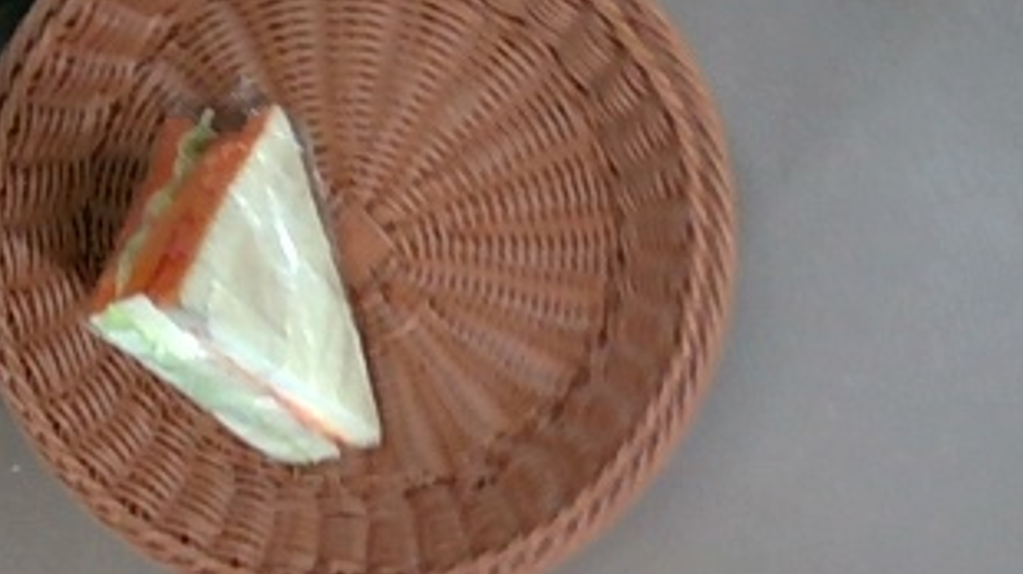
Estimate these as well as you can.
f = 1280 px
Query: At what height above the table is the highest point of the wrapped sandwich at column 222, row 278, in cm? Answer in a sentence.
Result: Its top is 13.1 cm up.
